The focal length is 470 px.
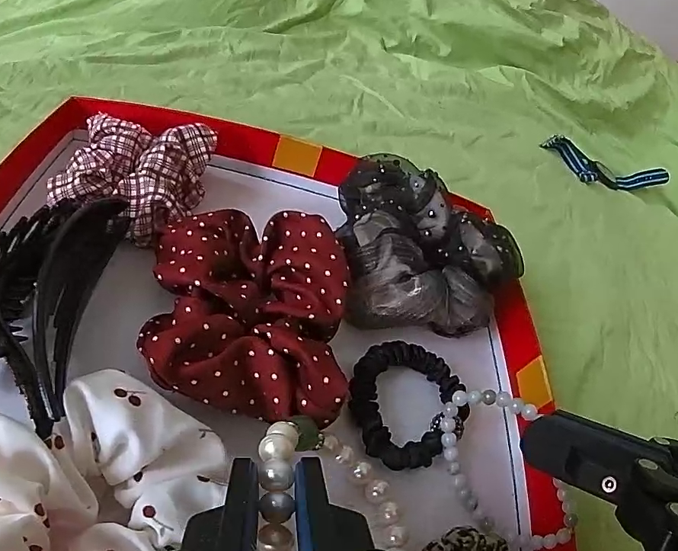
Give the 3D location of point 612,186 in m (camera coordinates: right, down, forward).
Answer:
(0.345, -0.124, 0.513)

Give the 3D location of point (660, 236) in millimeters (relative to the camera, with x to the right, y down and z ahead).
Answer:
(391, -64, 470)

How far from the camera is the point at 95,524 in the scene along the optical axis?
9.5 cm

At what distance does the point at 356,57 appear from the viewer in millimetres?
479

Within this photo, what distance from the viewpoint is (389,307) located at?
0.645 ft

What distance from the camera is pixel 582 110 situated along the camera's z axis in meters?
0.551

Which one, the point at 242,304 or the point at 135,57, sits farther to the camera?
the point at 135,57

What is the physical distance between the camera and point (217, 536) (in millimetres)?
81

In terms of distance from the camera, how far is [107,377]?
11.8cm

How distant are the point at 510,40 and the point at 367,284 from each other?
1.623ft

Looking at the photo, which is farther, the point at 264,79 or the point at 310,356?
the point at 264,79

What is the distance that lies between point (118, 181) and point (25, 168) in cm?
6.0

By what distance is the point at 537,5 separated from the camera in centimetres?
51.4

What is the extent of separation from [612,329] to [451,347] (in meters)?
0.165

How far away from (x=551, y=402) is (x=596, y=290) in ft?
0.578

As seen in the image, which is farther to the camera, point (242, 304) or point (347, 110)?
point (347, 110)

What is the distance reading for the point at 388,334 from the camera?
0.682 feet

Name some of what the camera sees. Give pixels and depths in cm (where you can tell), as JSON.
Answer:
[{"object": "white pearl bracelet", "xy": [376, 488]}, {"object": "black hair tie", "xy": [399, 406]}, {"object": "red dotted scrunchie", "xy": [251, 320], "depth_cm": 15.9}, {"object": "plaid scrunchie", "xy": [136, 169], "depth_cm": 19.7}, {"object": "grey scrunchie", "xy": [425, 267], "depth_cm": 20.6}, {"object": "leopard hair tie", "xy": [471, 547]}]
